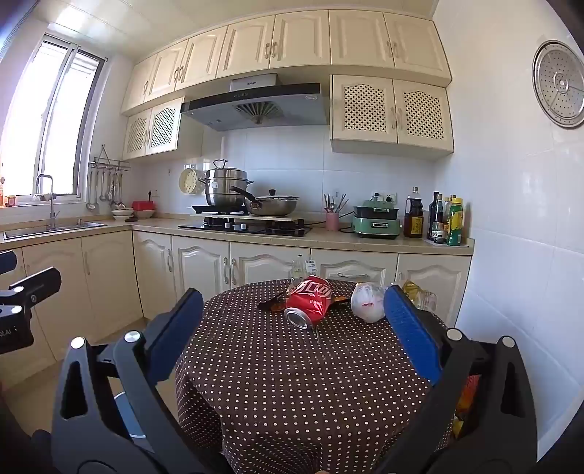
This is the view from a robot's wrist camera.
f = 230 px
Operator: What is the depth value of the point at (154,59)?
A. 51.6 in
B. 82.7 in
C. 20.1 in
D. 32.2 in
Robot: A
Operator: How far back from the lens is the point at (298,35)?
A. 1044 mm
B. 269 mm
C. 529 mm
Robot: A
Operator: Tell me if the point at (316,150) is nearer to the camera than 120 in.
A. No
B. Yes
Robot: B
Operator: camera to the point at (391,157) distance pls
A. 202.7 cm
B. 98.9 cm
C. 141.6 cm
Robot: C
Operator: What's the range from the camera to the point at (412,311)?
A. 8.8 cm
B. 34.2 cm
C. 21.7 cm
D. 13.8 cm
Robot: A
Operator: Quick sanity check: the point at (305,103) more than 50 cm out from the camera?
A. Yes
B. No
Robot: A
